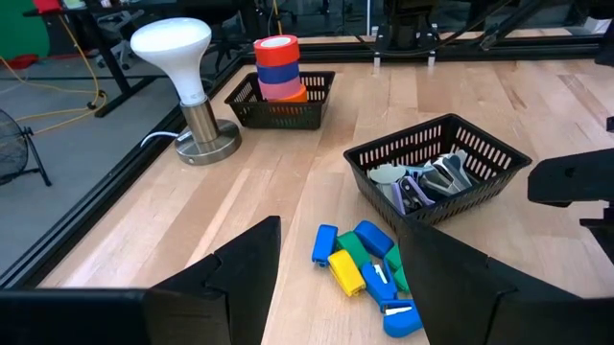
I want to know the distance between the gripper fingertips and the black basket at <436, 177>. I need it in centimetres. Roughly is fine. around 24 cm
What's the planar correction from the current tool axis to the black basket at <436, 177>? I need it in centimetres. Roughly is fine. 12 cm to the right; 6 cm down
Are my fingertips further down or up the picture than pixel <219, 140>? down
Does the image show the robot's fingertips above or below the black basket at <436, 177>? below
